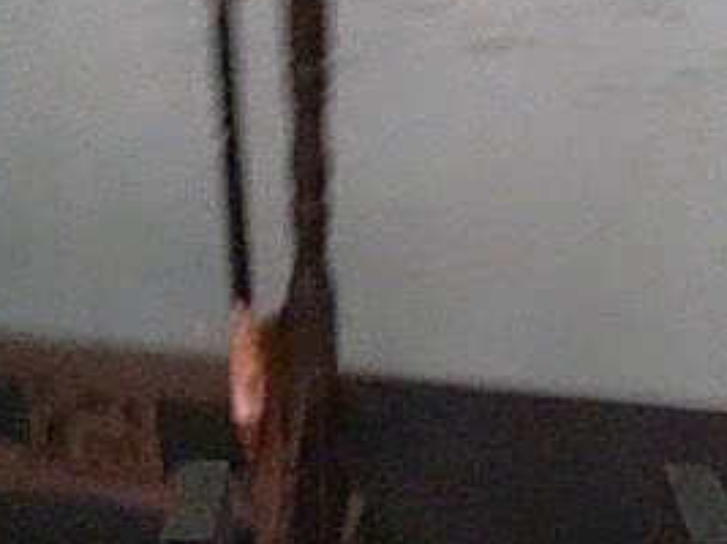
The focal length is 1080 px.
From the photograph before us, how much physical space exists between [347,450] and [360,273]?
0.083m

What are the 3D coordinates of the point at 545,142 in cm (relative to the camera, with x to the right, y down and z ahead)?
(7.8, -5.5, 45.2)

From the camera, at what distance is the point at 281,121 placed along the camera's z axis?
0.476 meters

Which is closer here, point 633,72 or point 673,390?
point 633,72

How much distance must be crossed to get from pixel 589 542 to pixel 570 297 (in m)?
0.115

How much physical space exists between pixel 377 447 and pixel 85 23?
0.747ft

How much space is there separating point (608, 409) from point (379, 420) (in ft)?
0.339

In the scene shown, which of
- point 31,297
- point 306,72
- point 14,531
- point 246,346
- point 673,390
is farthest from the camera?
point 31,297

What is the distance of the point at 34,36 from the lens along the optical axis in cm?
48.5

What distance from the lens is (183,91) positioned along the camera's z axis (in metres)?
0.480

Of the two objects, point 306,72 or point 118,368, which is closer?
point 306,72

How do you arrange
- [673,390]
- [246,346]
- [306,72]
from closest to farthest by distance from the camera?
1. [306,72]
2. [246,346]
3. [673,390]

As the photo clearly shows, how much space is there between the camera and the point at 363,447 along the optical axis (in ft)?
1.556

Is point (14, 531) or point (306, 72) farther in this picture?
point (14, 531)

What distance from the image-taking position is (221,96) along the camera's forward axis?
28.4cm

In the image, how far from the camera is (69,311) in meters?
0.559

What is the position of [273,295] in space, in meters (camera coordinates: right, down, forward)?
(-0.043, 0.010, 0.523)

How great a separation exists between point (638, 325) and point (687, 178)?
7.5 cm

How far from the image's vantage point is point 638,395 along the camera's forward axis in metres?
0.504

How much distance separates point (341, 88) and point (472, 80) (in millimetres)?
57

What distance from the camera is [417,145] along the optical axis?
0.466 metres

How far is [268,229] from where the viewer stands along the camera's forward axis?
50.6 centimetres

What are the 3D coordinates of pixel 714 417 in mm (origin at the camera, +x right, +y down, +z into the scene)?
(156, 64, 480)
